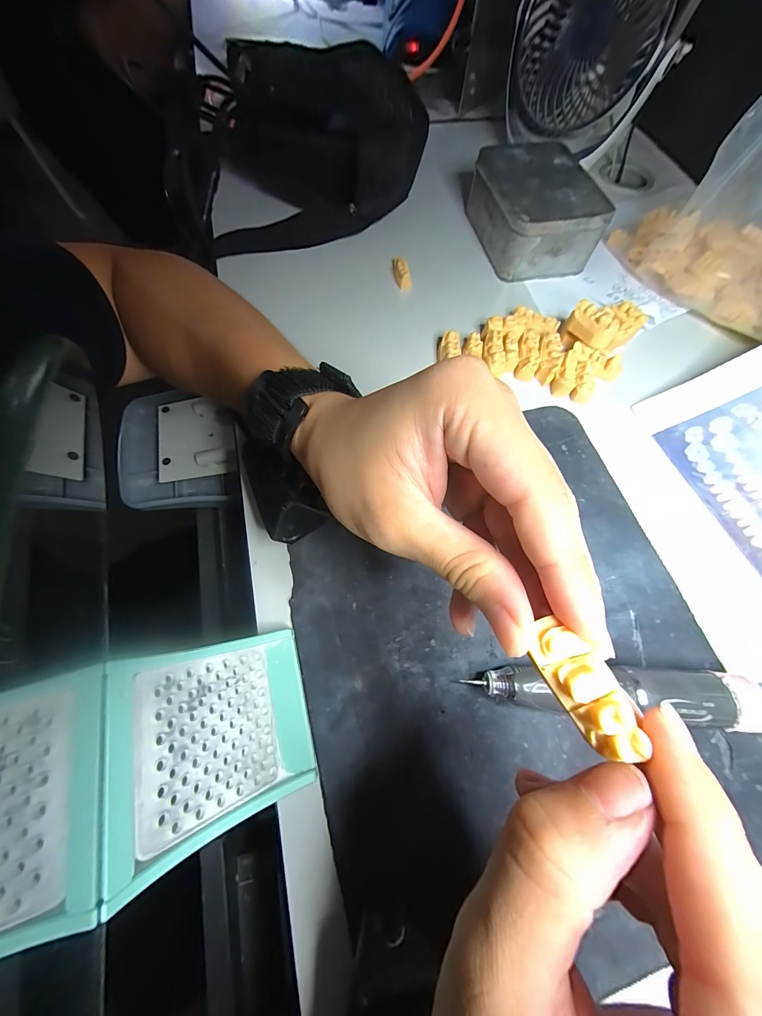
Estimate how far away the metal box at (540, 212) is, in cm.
32.9
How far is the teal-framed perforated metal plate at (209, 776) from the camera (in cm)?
15.3
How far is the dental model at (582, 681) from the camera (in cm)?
9.2
